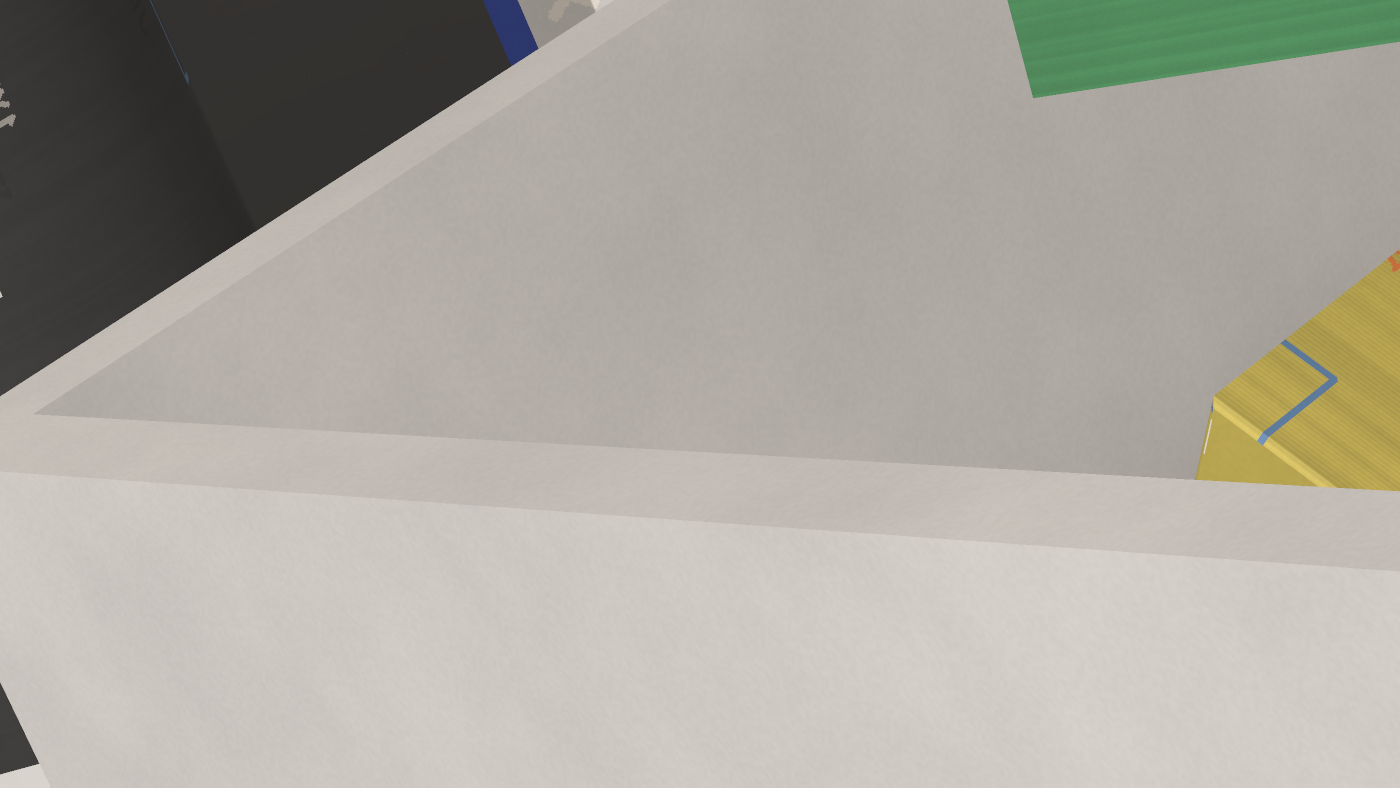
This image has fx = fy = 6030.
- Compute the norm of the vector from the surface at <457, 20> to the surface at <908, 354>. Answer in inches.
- 126.6 inches
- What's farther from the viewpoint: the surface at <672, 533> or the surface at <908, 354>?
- the surface at <908, 354>
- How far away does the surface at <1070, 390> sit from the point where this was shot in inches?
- 33.5 inches
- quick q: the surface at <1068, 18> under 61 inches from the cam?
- yes
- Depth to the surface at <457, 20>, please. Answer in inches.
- 158.8 inches
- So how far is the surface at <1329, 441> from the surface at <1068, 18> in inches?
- 3.1 inches
